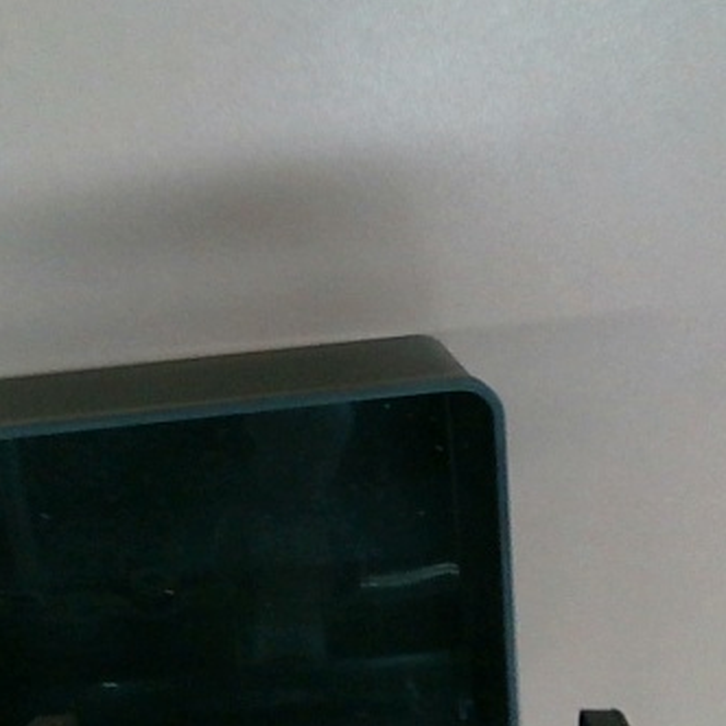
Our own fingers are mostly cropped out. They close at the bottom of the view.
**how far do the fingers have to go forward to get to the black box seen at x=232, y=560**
25.0 cm

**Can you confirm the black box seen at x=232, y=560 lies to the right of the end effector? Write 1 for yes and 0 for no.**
0

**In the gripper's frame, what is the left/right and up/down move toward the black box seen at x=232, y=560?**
left by 6.2 cm / down by 4.0 cm

